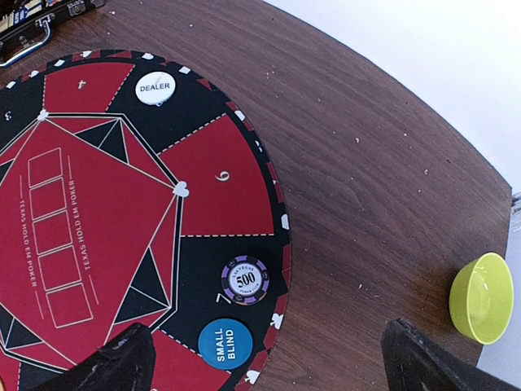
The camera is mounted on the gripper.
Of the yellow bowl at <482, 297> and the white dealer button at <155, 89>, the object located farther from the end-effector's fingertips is the yellow bowl.
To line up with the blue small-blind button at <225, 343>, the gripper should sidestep left.
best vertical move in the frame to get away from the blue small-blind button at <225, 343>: up
